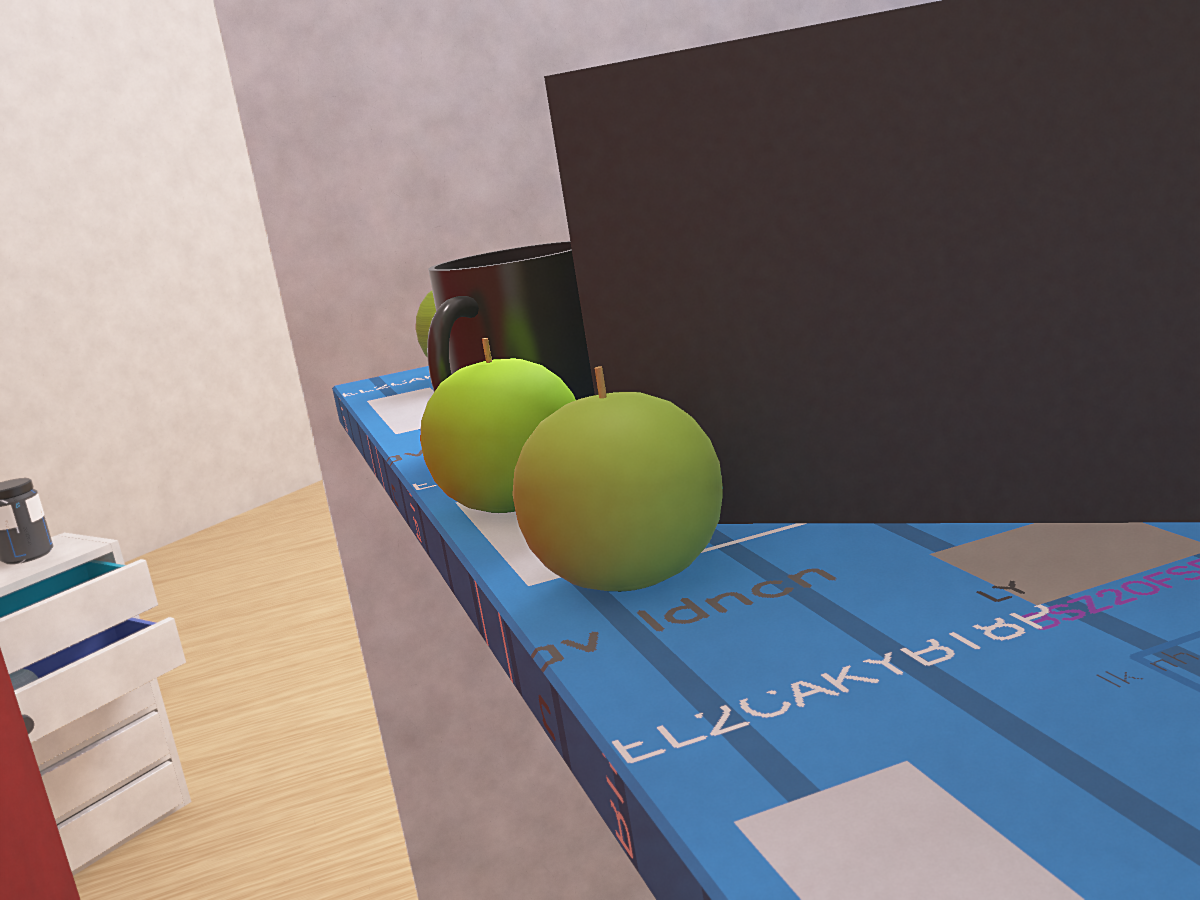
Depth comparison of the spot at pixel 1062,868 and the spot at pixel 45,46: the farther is the spot at pixel 45,46.
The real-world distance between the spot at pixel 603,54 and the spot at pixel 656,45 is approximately 5.6 centimeters.
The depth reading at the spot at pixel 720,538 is 41.7 centimeters.
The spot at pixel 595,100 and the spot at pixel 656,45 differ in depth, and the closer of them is the spot at pixel 595,100.
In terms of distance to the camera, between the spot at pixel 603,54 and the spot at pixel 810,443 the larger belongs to the spot at pixel 603,54.
